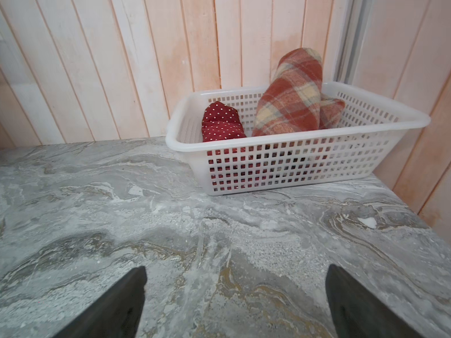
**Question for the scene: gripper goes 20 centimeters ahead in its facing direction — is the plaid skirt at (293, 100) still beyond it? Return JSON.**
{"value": true}

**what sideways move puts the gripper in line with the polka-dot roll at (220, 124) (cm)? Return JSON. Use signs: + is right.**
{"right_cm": -4.4}

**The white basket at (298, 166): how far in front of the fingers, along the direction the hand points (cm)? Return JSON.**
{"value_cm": 19.3}

